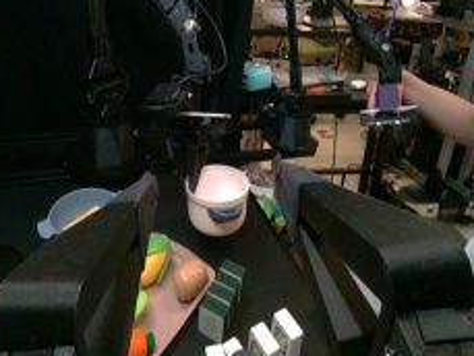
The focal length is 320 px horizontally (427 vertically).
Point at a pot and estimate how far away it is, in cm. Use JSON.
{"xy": [210, 214], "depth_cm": 54.6}
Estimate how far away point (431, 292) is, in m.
0.07
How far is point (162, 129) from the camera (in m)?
0.49
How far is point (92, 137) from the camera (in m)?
0.63
